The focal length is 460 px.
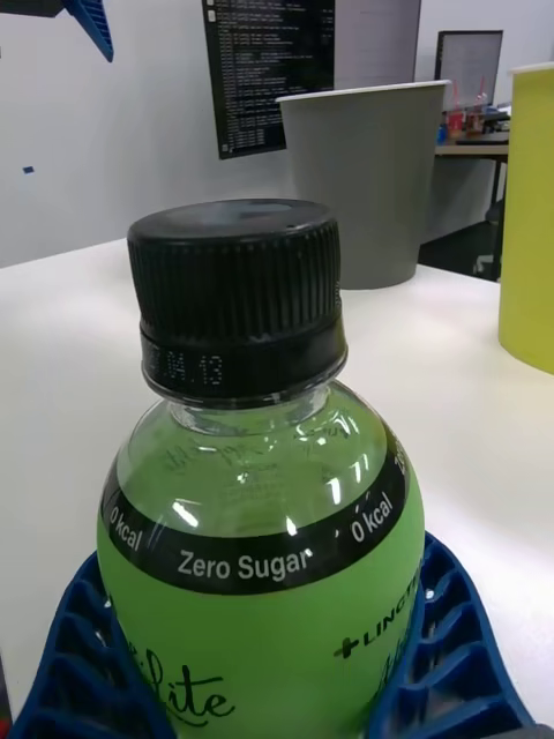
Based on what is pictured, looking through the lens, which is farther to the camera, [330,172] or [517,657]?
[330,172]

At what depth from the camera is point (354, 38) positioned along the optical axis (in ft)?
5.96

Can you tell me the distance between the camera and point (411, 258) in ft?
1.96

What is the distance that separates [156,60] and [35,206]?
0.70m

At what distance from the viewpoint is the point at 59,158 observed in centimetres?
157.8

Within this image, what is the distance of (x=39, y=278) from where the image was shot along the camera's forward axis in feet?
2.57

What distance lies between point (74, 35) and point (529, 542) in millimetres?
1893

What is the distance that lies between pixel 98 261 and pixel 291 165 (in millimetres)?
449

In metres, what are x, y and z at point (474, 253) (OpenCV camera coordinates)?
(1.325, -0.786, 2.952)

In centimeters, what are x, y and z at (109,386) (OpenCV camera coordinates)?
(-15.9, 1.2, 44.2)

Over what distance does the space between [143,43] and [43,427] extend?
1755mm

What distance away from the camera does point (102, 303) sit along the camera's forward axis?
65.3 centimetres

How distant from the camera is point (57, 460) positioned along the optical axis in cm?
34.9

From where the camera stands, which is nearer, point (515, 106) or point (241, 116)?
point (515, 106)

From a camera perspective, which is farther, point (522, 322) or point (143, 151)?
point (143, 151)

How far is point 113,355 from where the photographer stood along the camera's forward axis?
50.0 centimetres

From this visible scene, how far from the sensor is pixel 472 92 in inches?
96.37
